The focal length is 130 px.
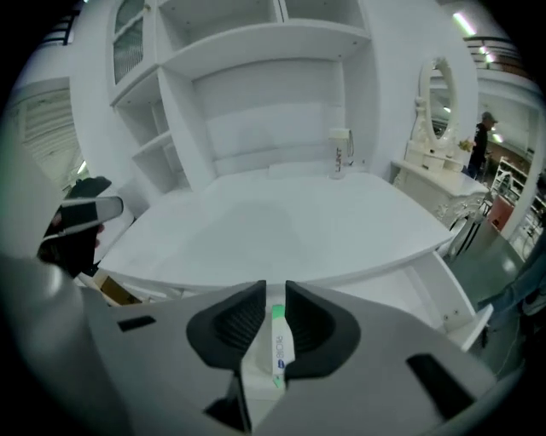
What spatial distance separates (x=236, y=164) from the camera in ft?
2.074

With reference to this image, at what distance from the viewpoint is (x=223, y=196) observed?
41.7cm

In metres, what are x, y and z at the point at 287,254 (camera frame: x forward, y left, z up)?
(0.199, -0.019, -0.058)

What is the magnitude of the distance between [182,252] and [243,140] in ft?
1.902

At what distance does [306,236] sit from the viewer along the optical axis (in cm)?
22.4

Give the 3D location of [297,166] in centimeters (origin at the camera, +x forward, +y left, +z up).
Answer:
(57.2, -10.2, 23.9)

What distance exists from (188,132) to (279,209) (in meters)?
0.492

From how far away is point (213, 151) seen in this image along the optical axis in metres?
0.597

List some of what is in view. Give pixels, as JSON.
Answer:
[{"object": "tube", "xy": [279, 344]}]

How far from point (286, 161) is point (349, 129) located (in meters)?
0.359

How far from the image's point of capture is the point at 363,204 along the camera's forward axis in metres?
0.278

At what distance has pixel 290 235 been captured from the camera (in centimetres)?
23.1

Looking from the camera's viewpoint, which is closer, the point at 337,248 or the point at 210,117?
the point at 337,248

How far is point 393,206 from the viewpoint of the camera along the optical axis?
0.841ft

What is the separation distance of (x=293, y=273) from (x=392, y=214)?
0.876 ft

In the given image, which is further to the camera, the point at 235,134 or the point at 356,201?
the point at 235,134

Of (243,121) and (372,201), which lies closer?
(372,201)

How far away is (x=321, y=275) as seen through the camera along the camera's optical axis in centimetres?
16.1
